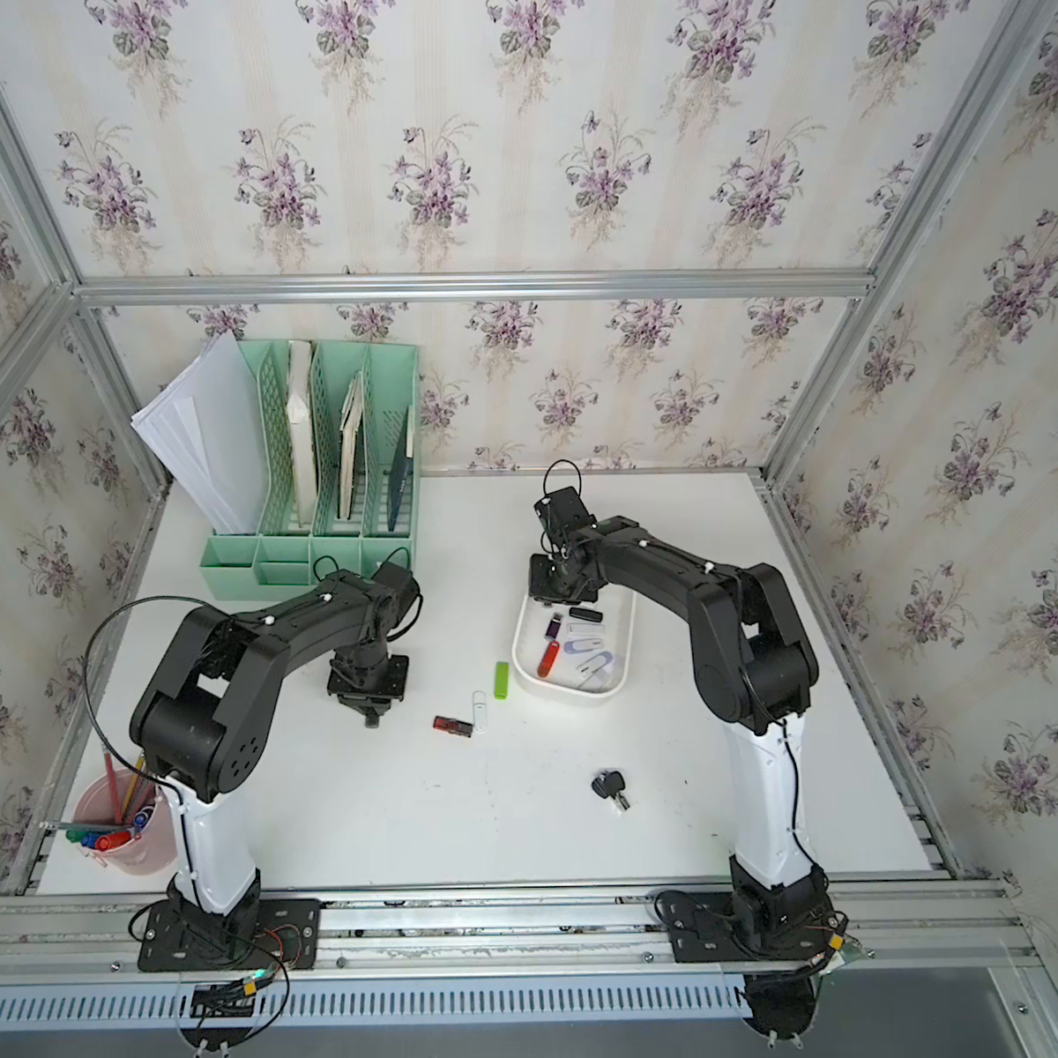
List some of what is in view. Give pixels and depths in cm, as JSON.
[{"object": "lilac white usb drive", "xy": [604, 660], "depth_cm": 97.1}, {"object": "red usb stick", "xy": [545, 666], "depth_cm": 96.2}, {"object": "red swivel usb drive", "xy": [459, 727], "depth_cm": 90.5}, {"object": "black round key fob", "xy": [609, 785], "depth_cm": 83.0}, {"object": "green desk file organizer", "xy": [338, 437], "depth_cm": 101.3}, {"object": "brown edge book", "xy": [350, 434], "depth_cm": 100.0}]
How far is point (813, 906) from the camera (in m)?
0.666
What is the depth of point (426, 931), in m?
0.761
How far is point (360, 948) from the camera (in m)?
0.742
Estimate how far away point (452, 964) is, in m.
0.739
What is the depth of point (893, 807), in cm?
85.2
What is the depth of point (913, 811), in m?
0.857
